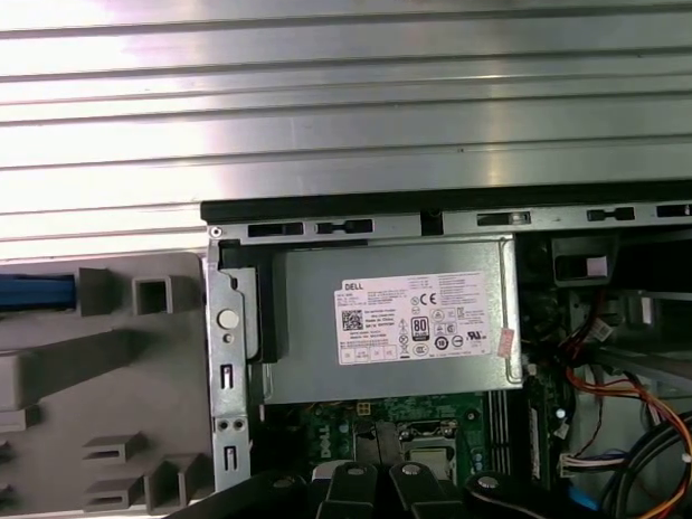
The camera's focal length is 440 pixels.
<question>Depth comparison between the point at (x=599, y=507) and the point at (x=319, y=13): which is farther?</question>
<answer>The point at (x=319, y=13).</answer>
<question>Depth comparison between the point at (x=167, y=392) and the point at (x=228, y=243): which is farther?</question>
<answer>The point at (x=167, y=392).</answer>
<question>Depth comparison between the point at (x=529, y=454) and the point at (x=474, y=53): which is farther?</question>
<answer>The point at (x=474, y=53).</answer>
